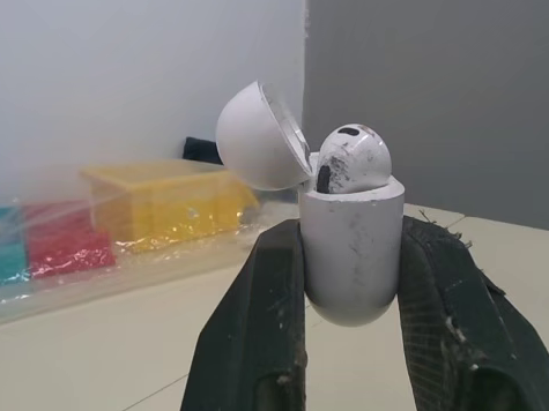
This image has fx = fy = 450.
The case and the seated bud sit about 1.6 centimetres from each other.
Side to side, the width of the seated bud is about 1.3 centimetres.
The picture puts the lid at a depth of 8.0 centimetres.
